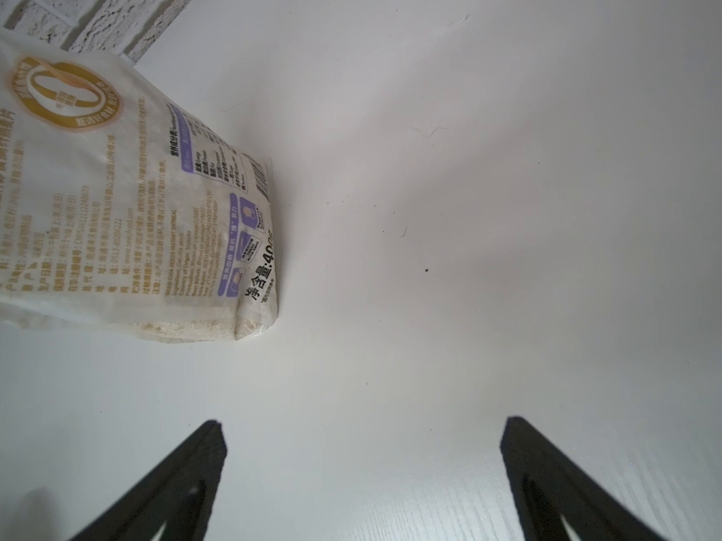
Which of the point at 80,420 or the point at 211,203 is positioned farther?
the point at 80,420

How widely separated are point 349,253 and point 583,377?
0.522 ft

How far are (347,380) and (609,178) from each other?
0.20 metres

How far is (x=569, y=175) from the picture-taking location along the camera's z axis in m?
0.17

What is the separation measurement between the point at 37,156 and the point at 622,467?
312mm

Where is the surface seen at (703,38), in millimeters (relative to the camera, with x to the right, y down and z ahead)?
(179, -113, 152)

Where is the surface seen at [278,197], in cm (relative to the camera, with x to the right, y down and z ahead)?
(-7.4, -6.1, 27.3)

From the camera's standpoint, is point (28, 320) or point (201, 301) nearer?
point (28, 320)

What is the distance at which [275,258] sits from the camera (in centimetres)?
26.4

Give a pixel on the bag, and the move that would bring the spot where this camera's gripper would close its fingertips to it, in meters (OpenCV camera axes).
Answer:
(111, 211), offset (-0.134, -0.079, 0.067)

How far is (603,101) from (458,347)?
0.16 m

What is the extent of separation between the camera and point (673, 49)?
15.7cm

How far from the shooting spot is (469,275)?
18.9cm

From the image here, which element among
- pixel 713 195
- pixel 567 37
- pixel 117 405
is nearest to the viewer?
pixel 713 195

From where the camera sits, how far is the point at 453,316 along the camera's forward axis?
19.0cm

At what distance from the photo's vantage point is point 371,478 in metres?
0.20

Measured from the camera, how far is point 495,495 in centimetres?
16.8

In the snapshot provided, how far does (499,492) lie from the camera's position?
0.17m
